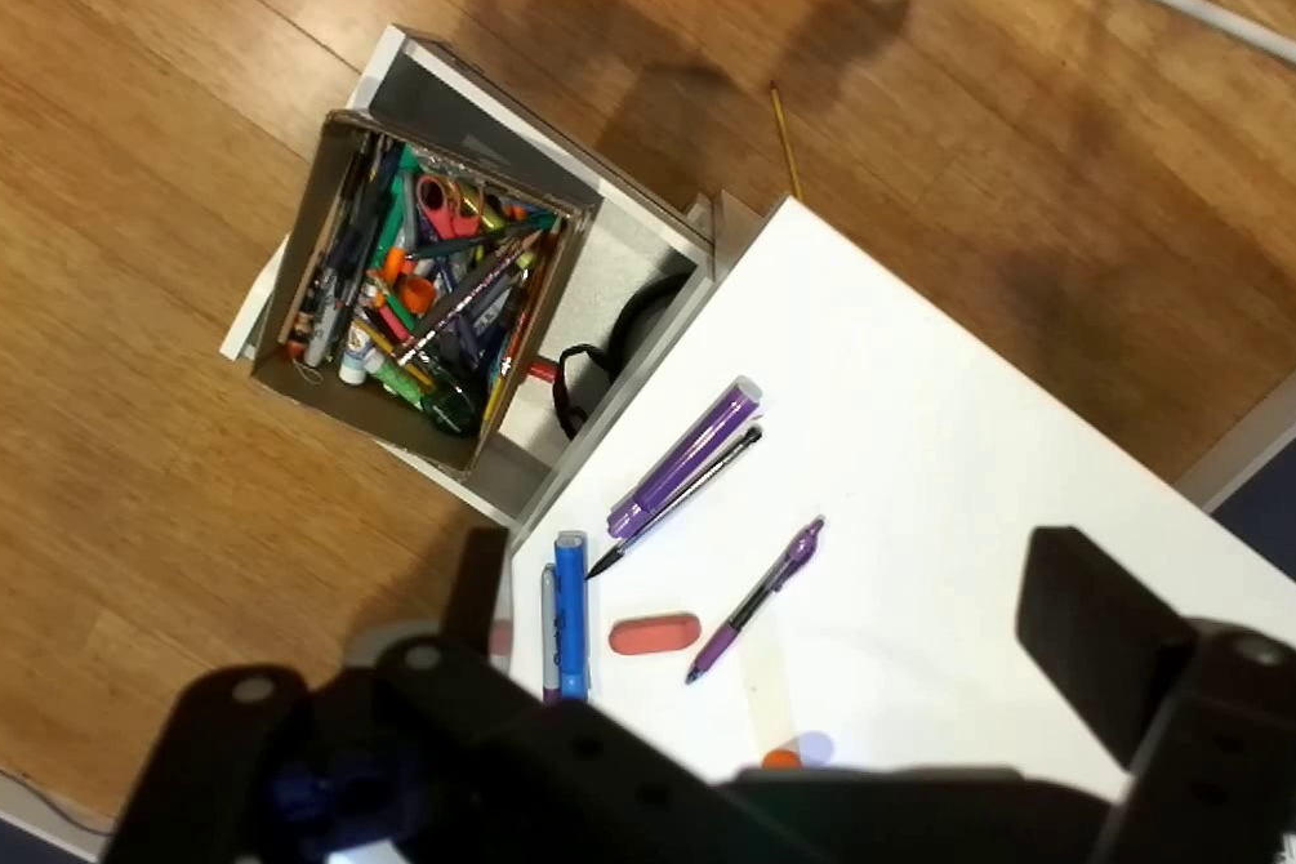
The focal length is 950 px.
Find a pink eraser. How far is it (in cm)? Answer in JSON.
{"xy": [654, 633], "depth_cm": 59.6}
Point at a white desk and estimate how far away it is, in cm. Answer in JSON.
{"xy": [984, 475], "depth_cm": 54.1}
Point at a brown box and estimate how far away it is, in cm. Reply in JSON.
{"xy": [339, 401], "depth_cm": 80.6}
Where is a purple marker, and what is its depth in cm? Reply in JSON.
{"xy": [682, 458], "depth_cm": 54.6}
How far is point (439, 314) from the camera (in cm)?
78.4
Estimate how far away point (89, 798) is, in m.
1.736
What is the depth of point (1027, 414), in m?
0.523
